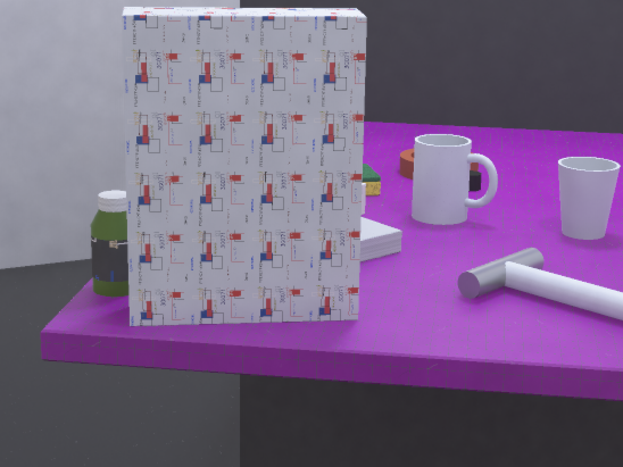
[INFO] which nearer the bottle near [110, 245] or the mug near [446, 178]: bottle
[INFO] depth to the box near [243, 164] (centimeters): 108.5
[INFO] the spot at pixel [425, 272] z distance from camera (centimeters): 127.5
